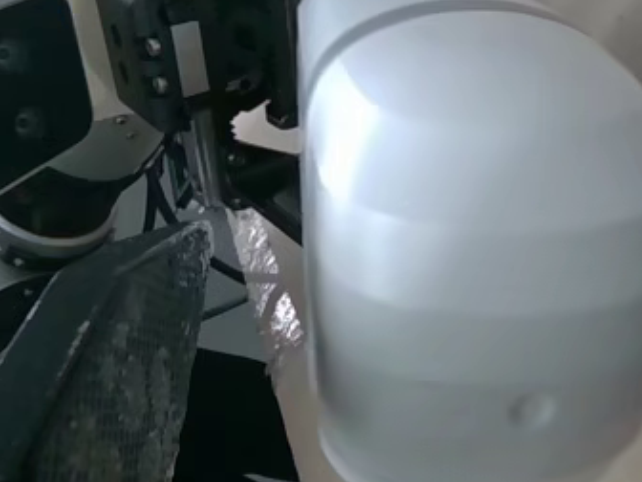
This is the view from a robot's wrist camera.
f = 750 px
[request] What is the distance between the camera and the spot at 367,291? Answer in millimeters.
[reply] 81 millimeters
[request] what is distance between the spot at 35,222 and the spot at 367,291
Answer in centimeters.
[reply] 29.0 centimeters
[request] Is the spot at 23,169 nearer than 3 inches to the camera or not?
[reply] no
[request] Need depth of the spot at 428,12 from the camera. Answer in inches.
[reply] 3.9 inches
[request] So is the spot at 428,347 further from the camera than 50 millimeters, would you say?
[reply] yes
